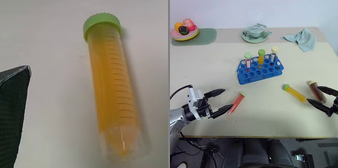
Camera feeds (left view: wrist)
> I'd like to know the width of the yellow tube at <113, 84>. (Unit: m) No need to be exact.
0.03m or so.
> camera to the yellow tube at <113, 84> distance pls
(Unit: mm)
Looks like 175mm.
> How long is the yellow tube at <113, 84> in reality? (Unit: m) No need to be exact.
It comes to about 0.12m.
